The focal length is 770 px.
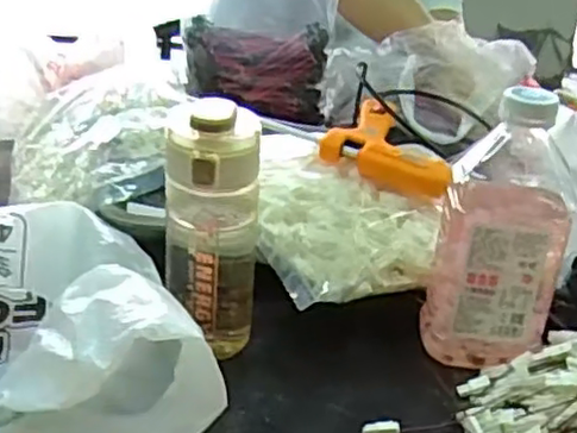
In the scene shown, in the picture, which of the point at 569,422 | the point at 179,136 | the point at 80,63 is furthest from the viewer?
the point at 80,63

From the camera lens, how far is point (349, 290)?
0.607 m

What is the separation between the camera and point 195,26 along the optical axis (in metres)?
0.903

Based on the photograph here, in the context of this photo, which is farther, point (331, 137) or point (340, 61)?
point (340, 61)

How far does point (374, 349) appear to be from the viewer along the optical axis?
634 millimetres

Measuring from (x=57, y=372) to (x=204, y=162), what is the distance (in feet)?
0.535

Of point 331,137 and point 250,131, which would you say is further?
point 331,137

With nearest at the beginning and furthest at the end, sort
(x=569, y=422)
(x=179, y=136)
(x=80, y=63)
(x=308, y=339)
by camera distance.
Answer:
(x=569, y=422), (x=179, y=136), (x=308, y=339), (x=80, y=63)

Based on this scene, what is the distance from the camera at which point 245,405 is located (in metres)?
0.573

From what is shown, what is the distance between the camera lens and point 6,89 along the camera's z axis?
3.117 feet

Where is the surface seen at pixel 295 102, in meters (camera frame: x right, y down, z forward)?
(0.009, -0.136, 0.923)

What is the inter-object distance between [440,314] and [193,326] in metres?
0.231

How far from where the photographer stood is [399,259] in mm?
647

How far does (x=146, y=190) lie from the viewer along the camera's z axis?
2.202 ft

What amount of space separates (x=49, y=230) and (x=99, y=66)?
409 millimetres

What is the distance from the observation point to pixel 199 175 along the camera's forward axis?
0.523m

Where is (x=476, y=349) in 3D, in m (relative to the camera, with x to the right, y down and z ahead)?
(0.152, 0.108, 0.619)

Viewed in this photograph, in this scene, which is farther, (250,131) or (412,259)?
(412,259)

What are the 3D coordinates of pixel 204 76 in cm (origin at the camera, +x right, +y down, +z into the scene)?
(-9.8, -16.3, 90.1)

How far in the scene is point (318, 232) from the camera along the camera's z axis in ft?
2.071

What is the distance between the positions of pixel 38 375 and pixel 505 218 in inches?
13.55

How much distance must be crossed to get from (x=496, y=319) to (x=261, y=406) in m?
0.194

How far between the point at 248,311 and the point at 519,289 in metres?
0.212
